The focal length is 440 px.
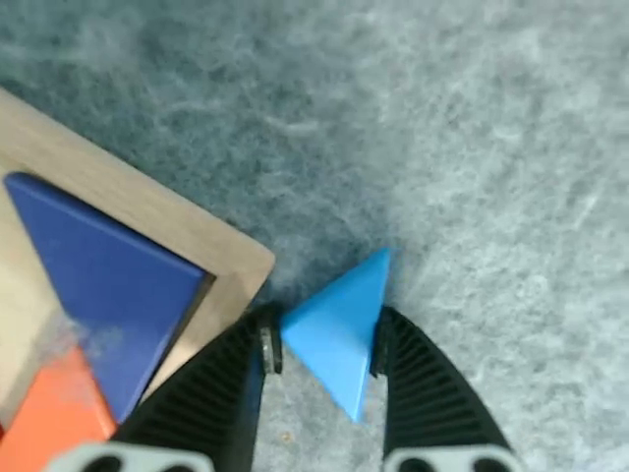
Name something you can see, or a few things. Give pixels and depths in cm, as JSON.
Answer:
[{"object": "light blue triangle", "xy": [334, 320], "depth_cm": 11.0}]

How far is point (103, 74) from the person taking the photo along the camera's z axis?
100 millimetres

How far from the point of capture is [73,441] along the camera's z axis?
121mm

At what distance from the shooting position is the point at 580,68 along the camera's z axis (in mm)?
101

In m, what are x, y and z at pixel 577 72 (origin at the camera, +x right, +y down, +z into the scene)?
(0.057, -0.037, 0.101)

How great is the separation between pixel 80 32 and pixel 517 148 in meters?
0.103

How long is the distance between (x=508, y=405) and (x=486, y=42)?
9.9 cm

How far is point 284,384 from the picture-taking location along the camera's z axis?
127 millimetres

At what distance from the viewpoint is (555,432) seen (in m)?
0.133

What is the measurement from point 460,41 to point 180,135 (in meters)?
0.067

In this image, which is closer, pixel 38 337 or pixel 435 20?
pixel 435 20

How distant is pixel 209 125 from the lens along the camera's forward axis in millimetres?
104

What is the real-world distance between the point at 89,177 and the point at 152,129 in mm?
18

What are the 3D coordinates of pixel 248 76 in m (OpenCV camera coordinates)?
(-0.018, -0.036, 0.101)

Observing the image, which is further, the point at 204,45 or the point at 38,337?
the point at 38,337

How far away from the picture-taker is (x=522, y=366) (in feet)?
0.412

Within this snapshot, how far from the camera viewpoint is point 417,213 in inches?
4.37
